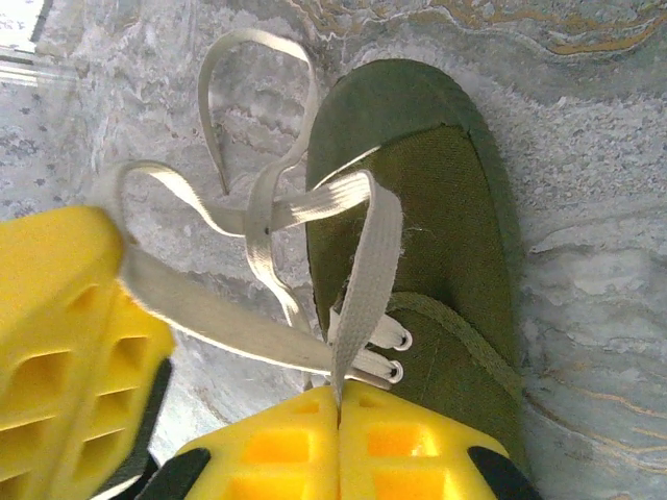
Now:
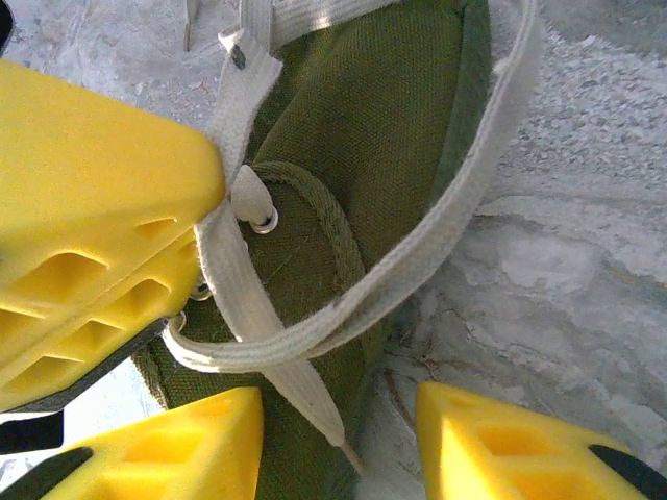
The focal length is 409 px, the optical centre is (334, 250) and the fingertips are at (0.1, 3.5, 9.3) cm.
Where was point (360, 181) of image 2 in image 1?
[455, 284]
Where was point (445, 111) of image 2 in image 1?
[490, 210]
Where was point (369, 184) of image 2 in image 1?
[463, 284]
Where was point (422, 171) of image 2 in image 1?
[495, 258]
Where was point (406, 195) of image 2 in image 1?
[493, 281]
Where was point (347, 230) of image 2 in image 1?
[465, 324]
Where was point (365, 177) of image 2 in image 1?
[457, 279]
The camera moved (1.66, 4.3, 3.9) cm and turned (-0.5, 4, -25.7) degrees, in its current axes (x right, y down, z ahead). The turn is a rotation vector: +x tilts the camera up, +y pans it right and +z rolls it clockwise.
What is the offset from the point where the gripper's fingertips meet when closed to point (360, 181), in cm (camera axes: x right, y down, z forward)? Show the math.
In image 1: (455, 284)
Lens distortion: small
Without the rotation = (455, 284) rotated by (0.5, -4, 25.7) degrees = (400, 322)
Parallax in y = 322 - 181 = 141 px
Pixels from centre = 322 - 250 = 72 px
Depth = (focal length × move down - pixels from centre × move ahead) / parallax = (409 × 4.3 - 72 × 3.9) / 141 = (1758.7 - 280.8) / 141 = 1477.9 / 141 = 10.5 cm
Right of the camera = (x - centre x) × depth / focal length = (360 - 334) × 10.5 / 409 = 0.7 cm
Down from the camera = (y - centre y) × depth / focal length = (181 - 250) × 10.5 / 409 = -1.8 cm
From the fingertips = (right, down, depth) - fingertips = (0.7, -1.8, 10.5) - (0.1, 3.5, 9.3) = (0.6, -5.3, 1.2) cm
Would closing now pinch that exact spot? no
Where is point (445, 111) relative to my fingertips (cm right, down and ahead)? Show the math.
In image 1: (490, 210)
Lens distortion: small
Without the rotation = (490, 210) rotated by (0.5, -4, 25.7) degrees = (462, 271)
Parallax in y = 271 - 111 = 160 px
Pixels from centre = 271 - 250 = 21 px
Depth = (focal length × move down - pixels from centre × move ahead) / parallax = (409 × 4.3 - 21 × 3.9) / 160 = (1758.7 - 81.9) / 160 = 1676.8 / 160 = 10.5 cm
Right of the camera = (x - centre x) × depth / focal length = (445 - 334) × 10.5 / 409 = 2.8 cm
Down from the camera = (y - centre y) × depth / focal length = (111 - 250) × 10.5 / 409 = -3.6 cm
From the fingertips = (right, down, depth) - fingertips = (2.8, -3.6, 10.5) - (0.1, 3.5, 9.3) = (2.7, -7.1, 1.2) cm
Would closing now pinch that exact spot? no
